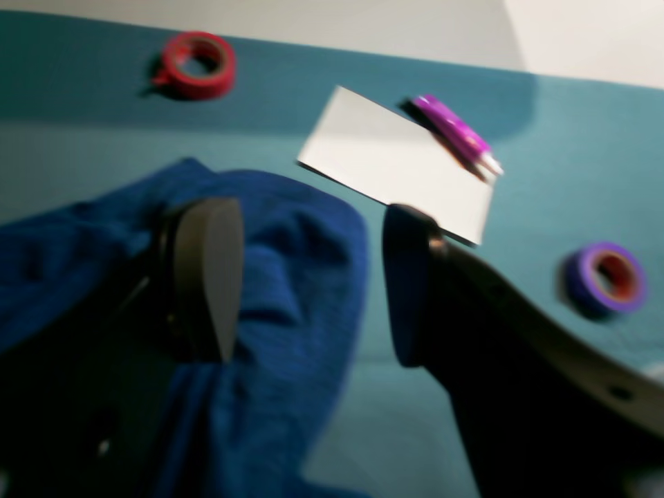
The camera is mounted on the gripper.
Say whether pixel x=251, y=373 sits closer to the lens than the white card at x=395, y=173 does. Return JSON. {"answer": true}
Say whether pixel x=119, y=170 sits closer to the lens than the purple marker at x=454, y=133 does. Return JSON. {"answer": true}
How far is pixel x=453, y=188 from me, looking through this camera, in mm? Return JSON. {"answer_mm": 273}
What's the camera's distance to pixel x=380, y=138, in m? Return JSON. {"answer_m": 0.272}
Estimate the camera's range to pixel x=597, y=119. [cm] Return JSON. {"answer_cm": 32.9}
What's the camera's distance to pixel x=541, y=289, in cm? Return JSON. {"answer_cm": 26.4}
